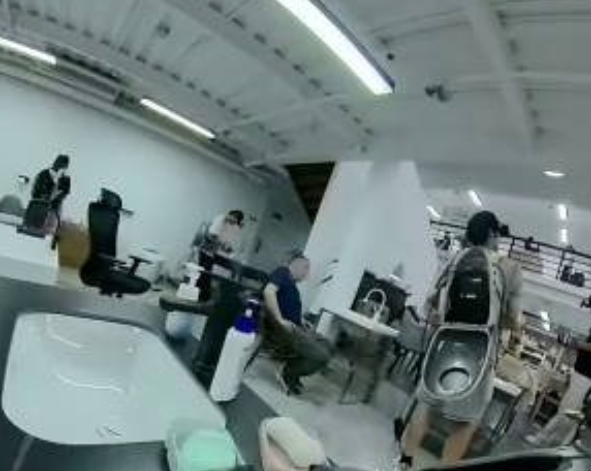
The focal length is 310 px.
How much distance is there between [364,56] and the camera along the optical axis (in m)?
2.150

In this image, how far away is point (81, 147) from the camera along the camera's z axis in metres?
4.147

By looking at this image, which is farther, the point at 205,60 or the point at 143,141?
the point at 143,141

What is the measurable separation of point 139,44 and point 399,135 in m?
3.127

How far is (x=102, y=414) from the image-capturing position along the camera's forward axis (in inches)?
18.20

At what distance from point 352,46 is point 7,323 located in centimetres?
237.0

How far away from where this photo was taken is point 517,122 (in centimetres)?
221.1

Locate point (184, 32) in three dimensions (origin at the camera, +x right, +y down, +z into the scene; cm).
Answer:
(-107.5, -212.5, 299.6)

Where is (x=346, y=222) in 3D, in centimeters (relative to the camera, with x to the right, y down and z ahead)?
(59.6, -16.6, 375.2)

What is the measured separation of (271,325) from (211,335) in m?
1.960

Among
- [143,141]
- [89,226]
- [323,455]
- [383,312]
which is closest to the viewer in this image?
[323,455]

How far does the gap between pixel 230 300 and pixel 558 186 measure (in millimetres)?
3524

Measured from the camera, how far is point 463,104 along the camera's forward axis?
102.56 inches

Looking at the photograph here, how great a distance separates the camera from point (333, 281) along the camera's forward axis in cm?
347.9

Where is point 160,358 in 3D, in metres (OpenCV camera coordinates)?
(-0.285, 0.247, 0.583)

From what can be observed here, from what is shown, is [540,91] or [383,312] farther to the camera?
[383,312]

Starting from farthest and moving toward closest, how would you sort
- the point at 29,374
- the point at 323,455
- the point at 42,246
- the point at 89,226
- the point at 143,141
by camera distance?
the point at 143,141, the point at 89,226, the point at 42,246, the point at 29,374, the point at 323,455

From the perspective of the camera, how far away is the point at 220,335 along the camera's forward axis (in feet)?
1.820

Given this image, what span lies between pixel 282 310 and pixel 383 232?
5.693 ft

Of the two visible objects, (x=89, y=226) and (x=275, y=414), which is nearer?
(x=275, y=414)

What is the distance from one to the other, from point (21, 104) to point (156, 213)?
2.604 meters

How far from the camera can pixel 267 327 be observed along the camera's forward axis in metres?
2.481

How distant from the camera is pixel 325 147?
426.2cm
